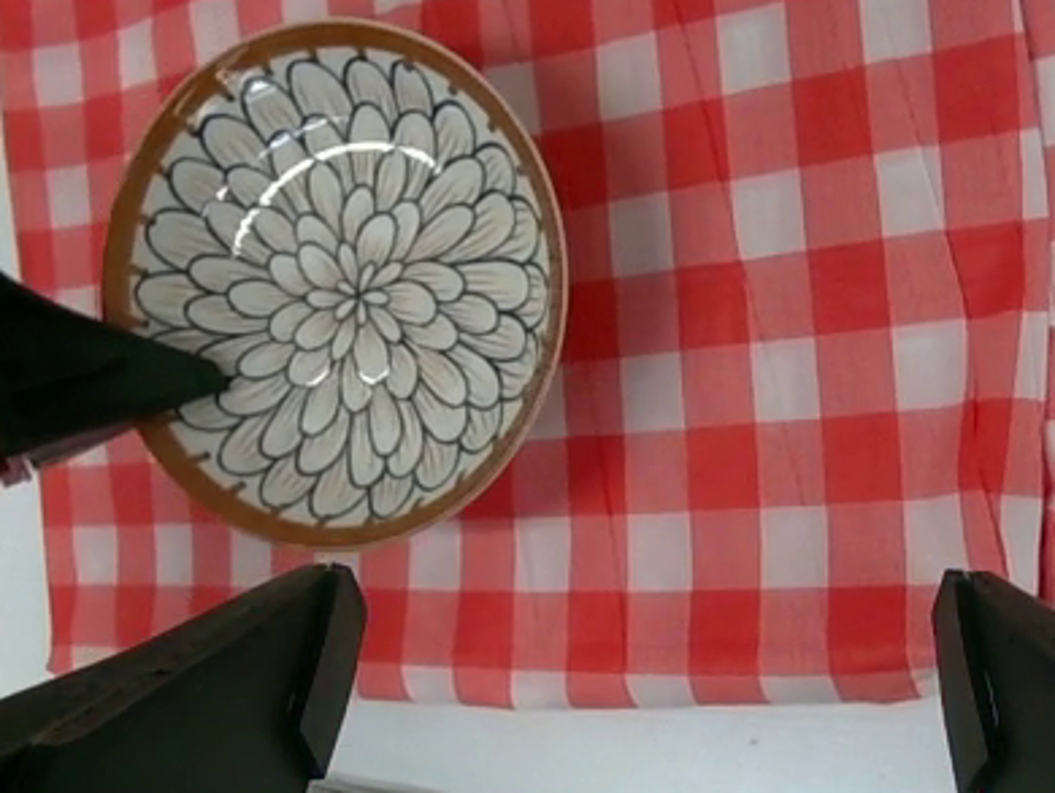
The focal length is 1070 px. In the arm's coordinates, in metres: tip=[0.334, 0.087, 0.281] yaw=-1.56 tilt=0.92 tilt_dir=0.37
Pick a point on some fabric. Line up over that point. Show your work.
Fabric: at (783, 71)
Where the gripper would land: (966, 491)
Gap right in the image: about -0.071 m
Gap up in the image: about 0.157 m
Image right, in the arm's axes = (cos(yaw), sin(yaw)) = (cos(-1.56), sin(-1.56)) = (0.011, -1.000)
Image up, in the arm's axes = (-sin(yaw), cos(yaw)) = (1.000, 0.011)
Move = gap right * image right + gap up * image up = -0.071 * (0.011, -1.000) + 0.157 * (1.000, 0.011) = (0.156, 0.073) m
New position = tip + move = (0.334, 0.087) + (0.156, 0.073) = (0.490, 0.160) m
Length of the move = sqrt(0.156^2 + 0.073^2) = 0.172 m
Lined up before the move (within 0.02 m)? 0.172 >= 0.02, so no
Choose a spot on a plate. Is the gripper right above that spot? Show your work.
Plate: at (331, 225)
Where the gripper would land: (966, 491)
Gap right in the image: about -0.253 m
Gap up in the image: about 0.105 m
Image right, in the arm's axes = (cos(yaw), sin(yaw)) = (cos(-1.56), sin(-1.56)) = (0.011, -1.000)
Image up, in the arm's axes = (-sin(yaw), cos(yaw)) = (1.000, 0.011)
Move = gap right * image right + gap up * image up = -0.253 * (0.011, -1.000) + 0.105 * (1.000, 0.011) = (0.102, 0.254) m
New position = tip + move = (0.334, 0.087) + (0.102, 0.254) = (0.436, 0.341) m
Length of the move = sqrt(0.102^2 + 0.254^2) = 0.274 m
Lined up (within 0.02 m)? 0.274 >= 0.02, so no
